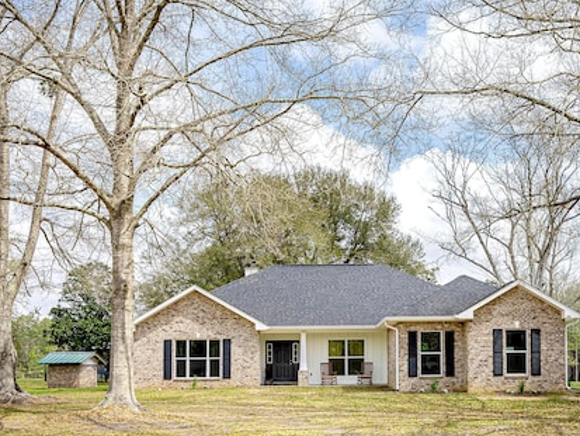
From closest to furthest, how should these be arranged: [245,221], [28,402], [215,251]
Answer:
[245,221] → [28,402] → [215,251]

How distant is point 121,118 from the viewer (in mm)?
14678

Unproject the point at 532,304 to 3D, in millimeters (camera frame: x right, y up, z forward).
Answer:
(7500, -2666, 23296)

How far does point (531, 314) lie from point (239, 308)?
1117cm

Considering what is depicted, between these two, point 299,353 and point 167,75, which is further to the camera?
point 299,353

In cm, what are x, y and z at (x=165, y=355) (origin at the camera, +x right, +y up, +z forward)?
(-451, -494, 2752)

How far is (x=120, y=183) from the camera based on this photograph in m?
15.5

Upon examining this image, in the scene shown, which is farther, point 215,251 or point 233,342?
point 215,251

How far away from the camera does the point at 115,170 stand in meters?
14.1

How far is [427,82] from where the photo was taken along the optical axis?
516 inches

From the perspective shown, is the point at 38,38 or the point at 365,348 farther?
the point at 365,348

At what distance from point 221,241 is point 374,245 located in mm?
8956

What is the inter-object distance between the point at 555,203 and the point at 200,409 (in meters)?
9.03

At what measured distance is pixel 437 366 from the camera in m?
24.1

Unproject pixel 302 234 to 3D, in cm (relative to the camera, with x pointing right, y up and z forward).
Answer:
(68, -87, 4076)

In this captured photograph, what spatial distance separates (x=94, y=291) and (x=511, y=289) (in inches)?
487

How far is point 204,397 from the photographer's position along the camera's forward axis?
2202cm

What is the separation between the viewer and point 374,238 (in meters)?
44.2

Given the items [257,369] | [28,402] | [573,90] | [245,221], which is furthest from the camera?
[257,369]

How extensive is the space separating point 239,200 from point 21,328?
39.6 m

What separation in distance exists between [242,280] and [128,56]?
17317mm

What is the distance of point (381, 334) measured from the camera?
28.6 metres

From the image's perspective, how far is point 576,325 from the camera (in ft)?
186
